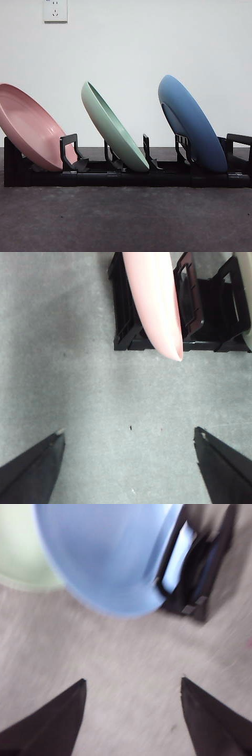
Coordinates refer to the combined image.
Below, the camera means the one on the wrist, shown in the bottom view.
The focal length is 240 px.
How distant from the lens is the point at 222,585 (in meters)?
0.30

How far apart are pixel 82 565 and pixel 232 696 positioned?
215mm

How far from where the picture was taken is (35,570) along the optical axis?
1.020 feet

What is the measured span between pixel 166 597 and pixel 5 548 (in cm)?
20.4

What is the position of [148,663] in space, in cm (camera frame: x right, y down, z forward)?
(2.8, 4.2, 29.8)

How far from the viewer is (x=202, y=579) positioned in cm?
24.2

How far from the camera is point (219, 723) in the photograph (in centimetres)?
7.7

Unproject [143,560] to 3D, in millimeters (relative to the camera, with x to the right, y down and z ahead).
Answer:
(22, -85, 288)

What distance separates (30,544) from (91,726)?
24.7cm

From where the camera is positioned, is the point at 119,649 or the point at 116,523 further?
the point at 119,649

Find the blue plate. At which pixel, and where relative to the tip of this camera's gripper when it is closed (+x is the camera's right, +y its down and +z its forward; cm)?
(107, 551), offset (-2.5, -11.6, 13.7)

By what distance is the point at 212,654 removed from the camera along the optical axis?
28.0 centimetres

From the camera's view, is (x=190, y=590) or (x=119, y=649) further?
(x=119, y=649)

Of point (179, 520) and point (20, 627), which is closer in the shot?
point (179, 520)

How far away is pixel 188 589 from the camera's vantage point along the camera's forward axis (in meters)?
0.29

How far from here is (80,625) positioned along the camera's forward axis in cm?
33.5

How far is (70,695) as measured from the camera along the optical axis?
10.1cm

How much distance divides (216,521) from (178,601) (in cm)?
13.9
